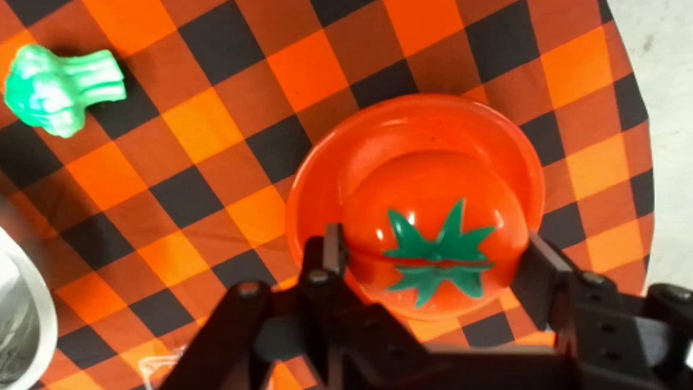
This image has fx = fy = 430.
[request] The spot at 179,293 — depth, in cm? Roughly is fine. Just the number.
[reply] 36
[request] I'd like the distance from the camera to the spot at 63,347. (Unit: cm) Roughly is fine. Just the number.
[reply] 37
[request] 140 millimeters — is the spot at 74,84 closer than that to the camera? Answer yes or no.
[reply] no
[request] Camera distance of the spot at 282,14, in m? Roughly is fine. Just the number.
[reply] 0.26
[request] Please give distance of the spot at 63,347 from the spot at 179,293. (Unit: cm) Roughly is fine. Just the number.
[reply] 12
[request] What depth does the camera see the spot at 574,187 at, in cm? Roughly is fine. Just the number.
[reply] 33
